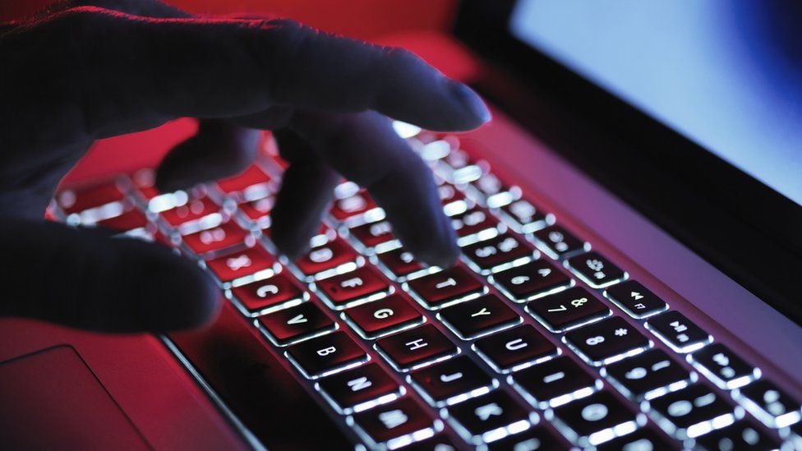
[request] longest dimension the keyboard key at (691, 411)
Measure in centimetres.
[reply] It measures roughly 1.8 cm.
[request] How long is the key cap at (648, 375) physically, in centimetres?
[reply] Around 1.7 cm long.
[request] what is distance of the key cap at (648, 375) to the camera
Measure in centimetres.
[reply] Somewhere near 23.6 cm.
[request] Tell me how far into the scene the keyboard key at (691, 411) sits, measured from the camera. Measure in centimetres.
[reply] I'd estimate 22.8 cm.
